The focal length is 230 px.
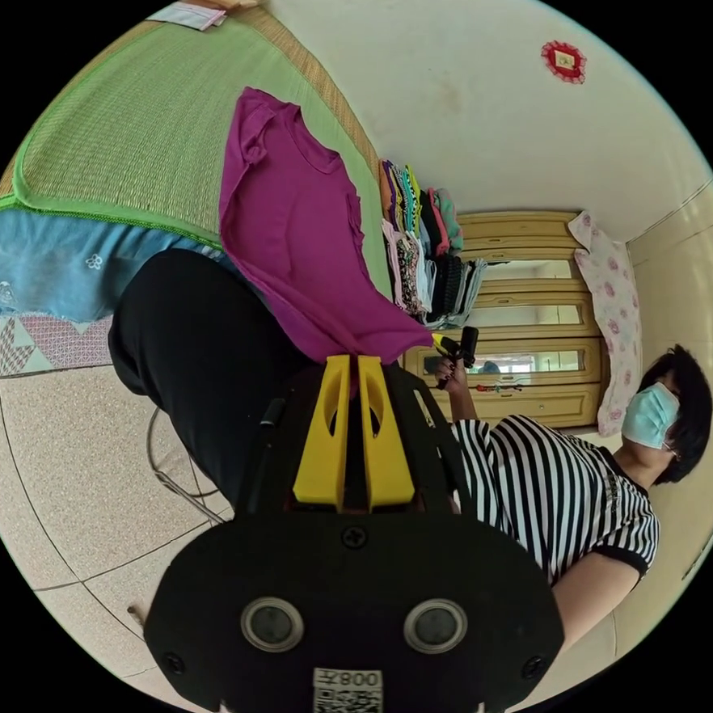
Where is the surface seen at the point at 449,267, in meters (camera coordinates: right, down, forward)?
(0.545, -0.526, 1.232)

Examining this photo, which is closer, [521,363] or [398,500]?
[398,500]

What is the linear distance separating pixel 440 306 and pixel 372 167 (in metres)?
0.822

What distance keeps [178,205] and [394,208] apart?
98.5 centimetres

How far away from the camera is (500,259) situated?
1370 millimetres

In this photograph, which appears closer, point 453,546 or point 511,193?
point 453,546

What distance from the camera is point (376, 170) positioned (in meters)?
0.915

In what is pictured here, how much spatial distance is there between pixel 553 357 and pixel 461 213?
4.219 feet

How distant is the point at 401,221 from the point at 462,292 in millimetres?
548

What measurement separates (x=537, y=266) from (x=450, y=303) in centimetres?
87.7

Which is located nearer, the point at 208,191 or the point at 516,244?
the point at 208,191

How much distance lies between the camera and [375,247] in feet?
2.581

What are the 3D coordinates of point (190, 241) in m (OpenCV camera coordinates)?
(-0.178, -0.126, 0.189)

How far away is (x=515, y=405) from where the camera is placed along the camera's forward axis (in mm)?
1379

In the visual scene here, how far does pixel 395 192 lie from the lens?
0.913 m

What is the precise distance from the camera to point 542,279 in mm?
1284

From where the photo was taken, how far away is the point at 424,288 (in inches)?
36.53

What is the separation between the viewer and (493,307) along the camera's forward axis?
1453 mm

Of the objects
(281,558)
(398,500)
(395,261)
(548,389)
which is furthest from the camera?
(548,389)

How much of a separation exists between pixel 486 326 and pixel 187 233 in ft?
5.585

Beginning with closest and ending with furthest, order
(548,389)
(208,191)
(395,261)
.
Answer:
(208,191), (395,261), (548,389)

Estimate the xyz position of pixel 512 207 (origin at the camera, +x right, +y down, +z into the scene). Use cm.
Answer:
(118.1, -115.0, 128.3)

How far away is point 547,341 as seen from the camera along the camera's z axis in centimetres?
129.6
